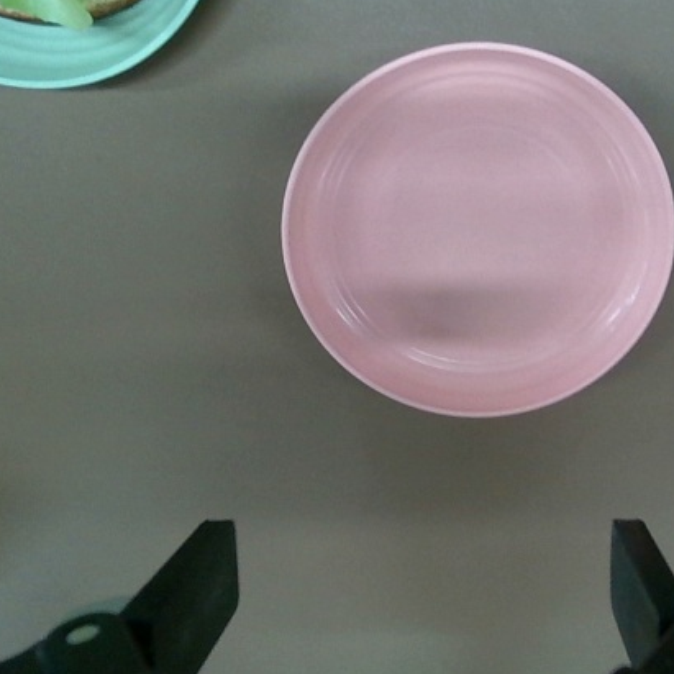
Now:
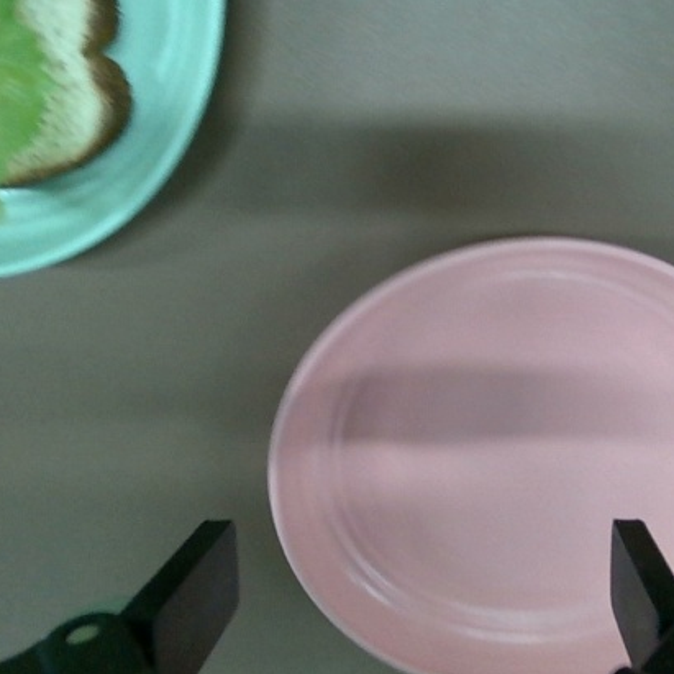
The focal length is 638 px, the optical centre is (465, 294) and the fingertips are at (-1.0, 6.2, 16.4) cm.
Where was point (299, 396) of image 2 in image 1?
[302, 172]
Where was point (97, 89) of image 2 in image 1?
out of view
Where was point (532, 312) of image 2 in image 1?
[470, 104]
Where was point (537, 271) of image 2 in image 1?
[472, 70]
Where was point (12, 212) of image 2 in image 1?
[85, 40]
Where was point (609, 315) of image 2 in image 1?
[527, 107]
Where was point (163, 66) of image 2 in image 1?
out of view
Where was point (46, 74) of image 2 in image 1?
out of view
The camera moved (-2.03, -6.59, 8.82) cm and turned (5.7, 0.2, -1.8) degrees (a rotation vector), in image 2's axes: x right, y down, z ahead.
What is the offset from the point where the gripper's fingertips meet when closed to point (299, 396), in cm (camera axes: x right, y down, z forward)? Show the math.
In image 1: (302, 172)
Lens distortion: small
Corrected for the turn = (302, 172) rotated by (-5.7, -0.2, 1.8) degrees = (305, 232)
Parallax in y = 232 - 396 = -164 px
Pixels from centre = 232 - 294 = -62 px
Depth = (focal length × move down - pixels from centre × move ahead) / parallax = (638 × (-6.59) - (-62) × 8.82) / (-164) = (-4204.42 - (-546.84)) / (-164) = -3657.58 / (-164) = 22.3 cm
Right of the camera = (x - centre x) × depth / focal length = (299 - 465) × 22.3 / 638 = -5.8 cm
Down from the camera = (y - centre y) × depth / focal length = (396 - 294) × 22.3 / 638 = 3.6 cm
From the fingertips = (right, down, depth) - fingertips = (-5.8, 3.6, 22.3) - (-1.0, 6.2, 16.4) = (-4.8, -2.6, 5.9) cm
Is that point where the fingertips would close? no
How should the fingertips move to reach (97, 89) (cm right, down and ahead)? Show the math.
In image 1: out of view, so can't triangulate
Depth ≈ 20.0 cm
Right of the camera ≈ -11.7 cm
Down from the camera ≈ -6.5 cm
From the fingertips = (right, down, depth) - fingertips = (-11.7, -6.5, 20.0) - (-1.0, 6.2, 16.4) = (-10.7, -12.7, 3.6) cm
Is that point where the fingertips would close? no
